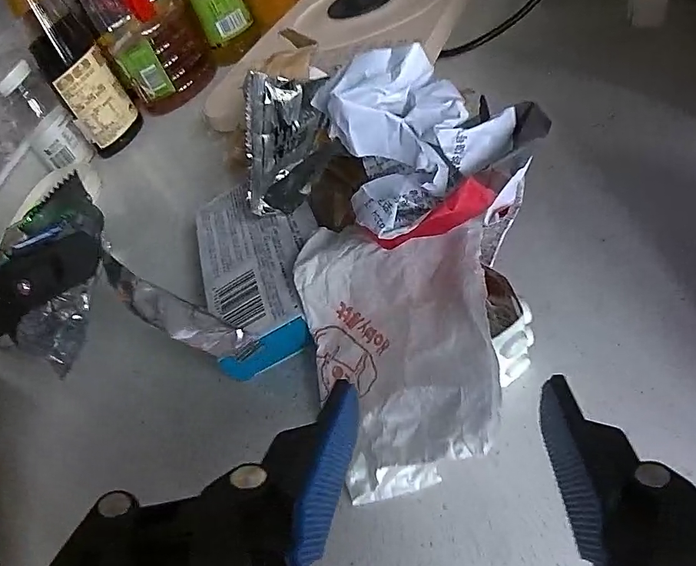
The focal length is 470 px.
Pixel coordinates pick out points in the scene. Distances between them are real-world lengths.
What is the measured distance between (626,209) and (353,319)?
0.132 meters

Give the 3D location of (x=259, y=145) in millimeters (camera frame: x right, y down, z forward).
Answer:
(-45, -65, 222)

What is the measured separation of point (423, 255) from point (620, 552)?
0.389ft

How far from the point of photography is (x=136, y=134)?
419 mm

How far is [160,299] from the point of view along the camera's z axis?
0.503ft

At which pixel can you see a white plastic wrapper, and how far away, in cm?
[402,346], 14.8 cm

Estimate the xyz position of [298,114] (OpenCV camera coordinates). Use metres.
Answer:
(-0.025, -0.075, 0.205)

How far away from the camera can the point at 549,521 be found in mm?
135

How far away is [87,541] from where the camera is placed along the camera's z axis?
6.6 centimetres

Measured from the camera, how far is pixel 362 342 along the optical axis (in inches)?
6.56

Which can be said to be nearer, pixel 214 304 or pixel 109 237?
pixel 214 304

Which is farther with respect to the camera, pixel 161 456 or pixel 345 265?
pixel 161 456

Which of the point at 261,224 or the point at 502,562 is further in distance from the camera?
the point at 261,224

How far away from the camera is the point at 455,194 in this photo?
0.465ft

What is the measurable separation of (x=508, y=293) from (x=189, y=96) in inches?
15.00

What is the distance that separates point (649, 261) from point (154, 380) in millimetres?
247

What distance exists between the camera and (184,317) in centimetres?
15.9

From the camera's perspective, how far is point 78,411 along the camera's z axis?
0.247 metres
